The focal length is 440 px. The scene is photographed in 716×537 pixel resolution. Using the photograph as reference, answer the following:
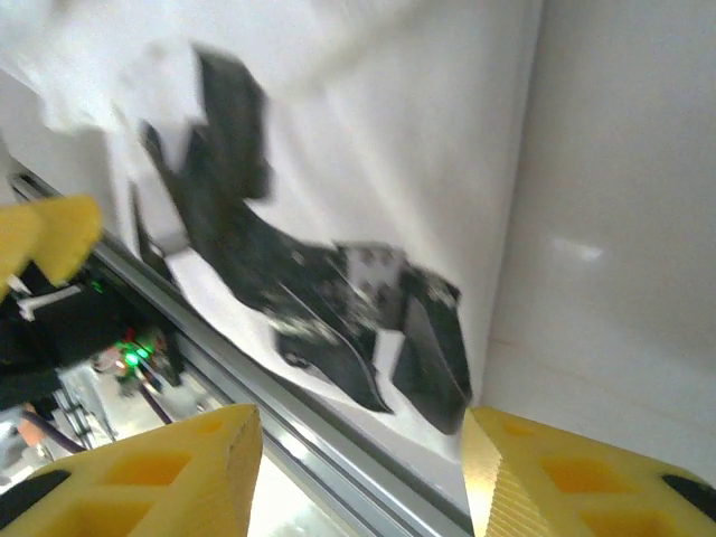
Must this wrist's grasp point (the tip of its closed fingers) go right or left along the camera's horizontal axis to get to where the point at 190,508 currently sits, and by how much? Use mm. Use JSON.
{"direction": "left", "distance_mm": 24}

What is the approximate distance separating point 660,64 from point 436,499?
16.8 cm

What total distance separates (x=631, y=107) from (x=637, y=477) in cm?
6.5

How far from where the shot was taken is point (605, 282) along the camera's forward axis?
0.323 ft

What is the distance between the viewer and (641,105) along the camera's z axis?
81mm

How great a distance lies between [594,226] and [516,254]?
2.1cm

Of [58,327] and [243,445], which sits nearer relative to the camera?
[243,445]

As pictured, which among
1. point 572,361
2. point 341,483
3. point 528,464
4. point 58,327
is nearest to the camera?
point 528,464

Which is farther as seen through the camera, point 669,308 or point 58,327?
point 58,327

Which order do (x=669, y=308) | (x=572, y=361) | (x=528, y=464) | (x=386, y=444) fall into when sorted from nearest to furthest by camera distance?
(x=528, y=464) < (x=669, y=308) < (x=572, y=361) < (x=386, y=444)

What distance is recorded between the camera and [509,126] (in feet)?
0.322

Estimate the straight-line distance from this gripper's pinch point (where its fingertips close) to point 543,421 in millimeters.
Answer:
63

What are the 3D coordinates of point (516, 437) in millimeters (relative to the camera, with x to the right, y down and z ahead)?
(28, 29, 75)

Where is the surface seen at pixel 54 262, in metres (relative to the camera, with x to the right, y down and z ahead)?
(-0.191, -0.004, 0.275)

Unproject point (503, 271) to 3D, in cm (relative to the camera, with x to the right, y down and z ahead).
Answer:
(3.9, 0.1, 11.6)

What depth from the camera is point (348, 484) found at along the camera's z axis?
223 millimetres

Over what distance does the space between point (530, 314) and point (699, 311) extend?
3.6cm

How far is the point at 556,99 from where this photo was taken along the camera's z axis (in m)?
0.091

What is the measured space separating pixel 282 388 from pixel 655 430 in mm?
179

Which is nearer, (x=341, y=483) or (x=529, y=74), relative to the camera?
(x=529, y=74)

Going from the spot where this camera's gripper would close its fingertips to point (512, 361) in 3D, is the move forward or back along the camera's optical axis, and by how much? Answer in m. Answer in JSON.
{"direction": "forward", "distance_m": 0.032}

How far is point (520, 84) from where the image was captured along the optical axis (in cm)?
9.4

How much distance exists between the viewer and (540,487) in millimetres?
61

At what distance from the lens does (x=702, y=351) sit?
9.1 cm

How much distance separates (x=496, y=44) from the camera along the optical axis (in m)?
0.090

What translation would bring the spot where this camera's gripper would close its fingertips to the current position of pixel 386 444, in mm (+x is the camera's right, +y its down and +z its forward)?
(12, 43, 97)

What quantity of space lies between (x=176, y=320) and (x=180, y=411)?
137 mm
